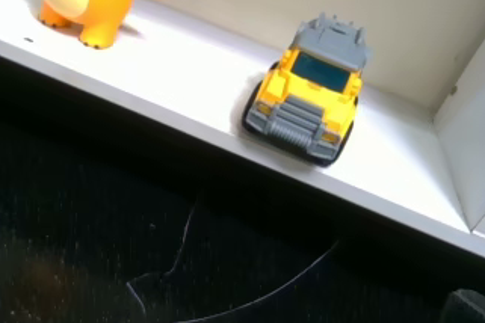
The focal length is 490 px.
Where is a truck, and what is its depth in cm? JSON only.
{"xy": [310, 91], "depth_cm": 27.9}
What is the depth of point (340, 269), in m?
0.380
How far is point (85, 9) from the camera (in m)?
0.332
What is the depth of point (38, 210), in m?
0.341
